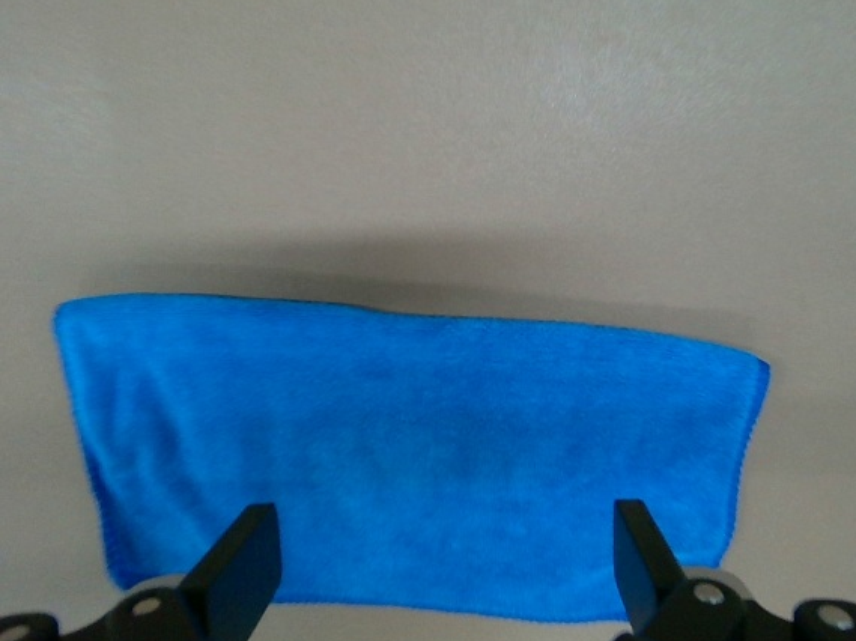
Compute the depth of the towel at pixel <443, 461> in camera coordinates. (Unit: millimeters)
Close to 262mm.
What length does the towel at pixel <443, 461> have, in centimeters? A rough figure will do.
My estimate is 29cm.
